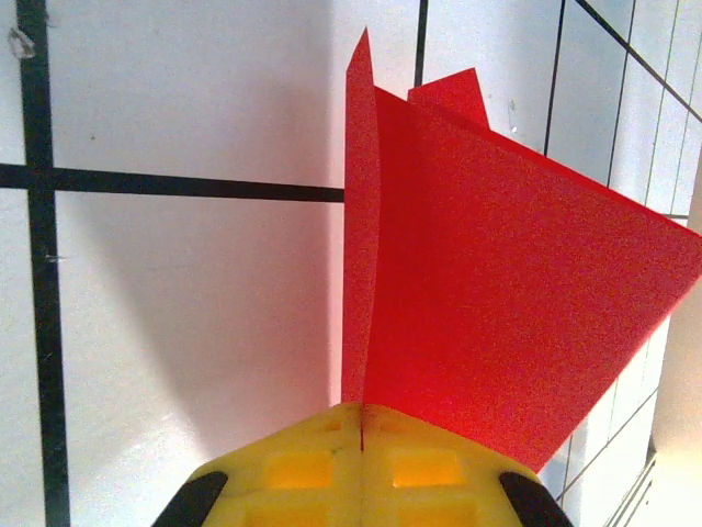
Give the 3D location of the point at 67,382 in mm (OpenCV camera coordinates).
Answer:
(-53, 22, 81)

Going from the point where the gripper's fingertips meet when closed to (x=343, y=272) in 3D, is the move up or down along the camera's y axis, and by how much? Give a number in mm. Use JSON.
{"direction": "up", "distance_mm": 32}

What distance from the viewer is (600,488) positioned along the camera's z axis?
38.6 cm

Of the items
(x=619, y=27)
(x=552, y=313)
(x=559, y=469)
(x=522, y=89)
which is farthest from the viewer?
(x=559, y=469)

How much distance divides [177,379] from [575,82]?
228mm

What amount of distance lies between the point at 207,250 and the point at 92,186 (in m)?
0.026

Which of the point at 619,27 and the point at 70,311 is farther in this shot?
the point at 619,27

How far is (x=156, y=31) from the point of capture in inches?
3.24

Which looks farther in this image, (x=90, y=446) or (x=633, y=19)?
(x=633, y=19)

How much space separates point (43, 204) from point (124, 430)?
4.8 centimetres

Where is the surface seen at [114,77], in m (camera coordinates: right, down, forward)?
(-0.043, -0.035, 0.079)

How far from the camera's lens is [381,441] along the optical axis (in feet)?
0.240

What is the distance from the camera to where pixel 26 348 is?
7.6 cm

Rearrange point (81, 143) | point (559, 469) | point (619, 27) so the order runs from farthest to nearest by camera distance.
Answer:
point (559, 469) → point (619, 27) → point (81, 143)

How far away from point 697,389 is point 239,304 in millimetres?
643

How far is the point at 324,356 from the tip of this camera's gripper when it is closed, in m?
0.035

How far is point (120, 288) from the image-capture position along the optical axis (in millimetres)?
85

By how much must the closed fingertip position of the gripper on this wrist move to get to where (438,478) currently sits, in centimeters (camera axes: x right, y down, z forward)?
(1.4, 0.2, -2.1)

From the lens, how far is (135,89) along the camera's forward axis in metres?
0.082

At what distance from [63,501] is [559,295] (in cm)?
11.2

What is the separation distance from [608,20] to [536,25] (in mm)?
87

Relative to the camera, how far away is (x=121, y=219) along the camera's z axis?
0.274 feet

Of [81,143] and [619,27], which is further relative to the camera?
[619,27]

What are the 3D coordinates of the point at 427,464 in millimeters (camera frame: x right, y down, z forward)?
(13, 33, 72)

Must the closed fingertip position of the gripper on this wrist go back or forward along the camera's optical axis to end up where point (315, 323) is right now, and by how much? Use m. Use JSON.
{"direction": "forward", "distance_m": 0.028}

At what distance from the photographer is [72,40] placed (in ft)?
0.242

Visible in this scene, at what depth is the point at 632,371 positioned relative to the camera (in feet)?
1.333
